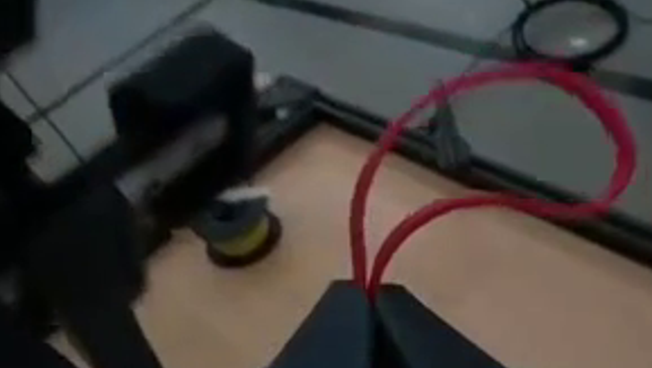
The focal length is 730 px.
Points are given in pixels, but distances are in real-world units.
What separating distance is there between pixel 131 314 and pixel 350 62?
2046 millimetres

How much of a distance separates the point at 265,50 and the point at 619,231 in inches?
79.12

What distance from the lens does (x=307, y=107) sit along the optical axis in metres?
0.70

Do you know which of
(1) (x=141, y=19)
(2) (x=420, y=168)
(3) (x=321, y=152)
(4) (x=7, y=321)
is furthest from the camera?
(1) (x=141, y=19)

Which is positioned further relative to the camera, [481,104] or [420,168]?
[481,104]

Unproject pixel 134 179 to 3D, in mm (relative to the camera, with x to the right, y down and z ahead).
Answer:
(-54, -1, 205)

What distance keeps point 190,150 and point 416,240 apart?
1.162 feet

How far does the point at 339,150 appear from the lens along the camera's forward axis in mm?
668

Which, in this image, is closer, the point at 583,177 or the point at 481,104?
the point at 583,177

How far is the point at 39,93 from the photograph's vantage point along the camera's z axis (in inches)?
106.17

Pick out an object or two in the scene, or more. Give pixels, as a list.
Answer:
- red rubber band [510,156]

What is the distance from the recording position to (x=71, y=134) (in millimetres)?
2398

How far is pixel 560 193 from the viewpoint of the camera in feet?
1.71

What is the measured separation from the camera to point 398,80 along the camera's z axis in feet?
6.68

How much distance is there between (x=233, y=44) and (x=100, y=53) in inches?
108.71

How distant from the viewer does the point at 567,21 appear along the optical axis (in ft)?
6.50

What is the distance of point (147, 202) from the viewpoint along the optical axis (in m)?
0.21

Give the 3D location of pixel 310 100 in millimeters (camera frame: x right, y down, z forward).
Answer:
(-16, -80, 706)
